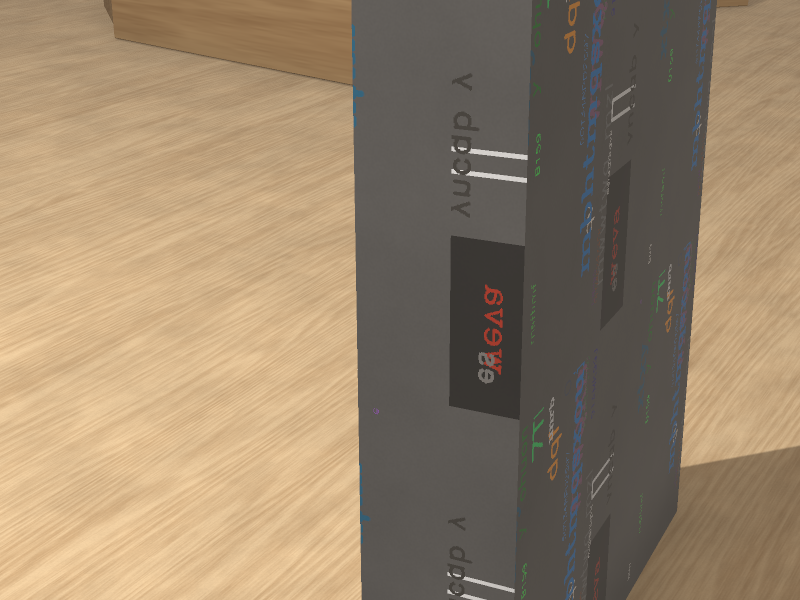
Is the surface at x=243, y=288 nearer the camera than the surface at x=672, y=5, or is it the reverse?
surface at x=672, y=5

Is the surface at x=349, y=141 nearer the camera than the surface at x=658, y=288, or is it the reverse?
surface at x=658, y=288

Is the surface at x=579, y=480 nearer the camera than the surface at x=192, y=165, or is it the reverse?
surface at x=579, y=480

